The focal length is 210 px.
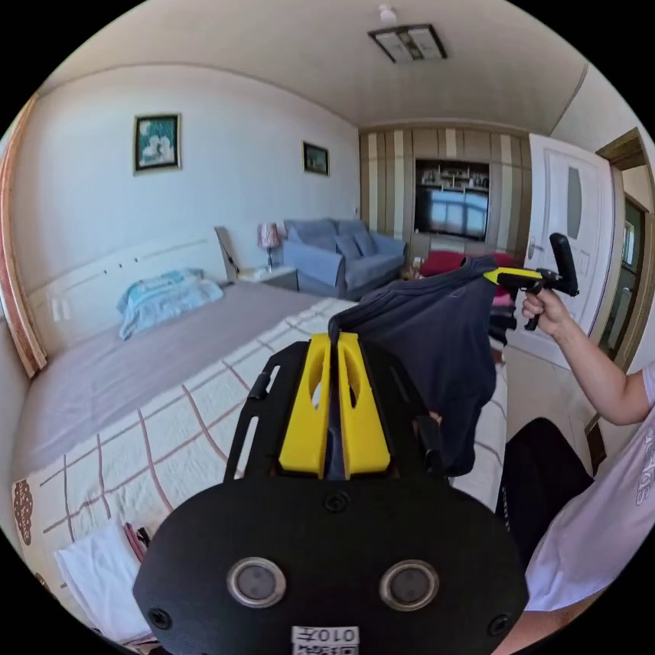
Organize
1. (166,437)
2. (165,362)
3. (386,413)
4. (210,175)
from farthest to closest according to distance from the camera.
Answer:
(210,175) > (165,362) > (166,437) > (386,413)

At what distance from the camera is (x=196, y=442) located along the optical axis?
0.456m

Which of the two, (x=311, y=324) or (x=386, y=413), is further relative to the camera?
(x=311, y=324)

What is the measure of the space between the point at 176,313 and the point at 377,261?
2.508 meters

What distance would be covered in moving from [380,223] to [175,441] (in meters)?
4.168

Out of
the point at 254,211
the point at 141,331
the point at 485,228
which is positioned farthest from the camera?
the point at 485,228

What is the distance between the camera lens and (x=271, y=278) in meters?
2.055

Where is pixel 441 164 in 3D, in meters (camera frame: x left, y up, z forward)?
(-1.925, 2.808, 2.756)

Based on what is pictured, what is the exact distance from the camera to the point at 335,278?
2042mm

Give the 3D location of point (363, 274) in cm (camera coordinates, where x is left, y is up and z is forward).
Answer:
(-41.9, 61.6, 243.5)

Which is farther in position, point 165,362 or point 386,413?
point 165,362

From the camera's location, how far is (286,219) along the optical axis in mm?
2489

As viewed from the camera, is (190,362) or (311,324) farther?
(311,324)

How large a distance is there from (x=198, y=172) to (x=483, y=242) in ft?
13.049

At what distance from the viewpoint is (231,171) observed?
68.55 inches

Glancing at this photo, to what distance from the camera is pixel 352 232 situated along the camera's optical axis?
10.352 feet

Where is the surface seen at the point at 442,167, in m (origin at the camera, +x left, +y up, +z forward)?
(-1.947, 2.738, 2.774)

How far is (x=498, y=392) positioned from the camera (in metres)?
0.558

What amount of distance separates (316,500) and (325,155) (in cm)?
369.5

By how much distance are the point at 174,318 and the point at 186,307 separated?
0.133 metres

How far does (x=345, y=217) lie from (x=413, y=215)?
120.5 centimetres

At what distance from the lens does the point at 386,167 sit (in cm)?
315.3

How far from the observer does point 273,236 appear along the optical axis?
2160 mm
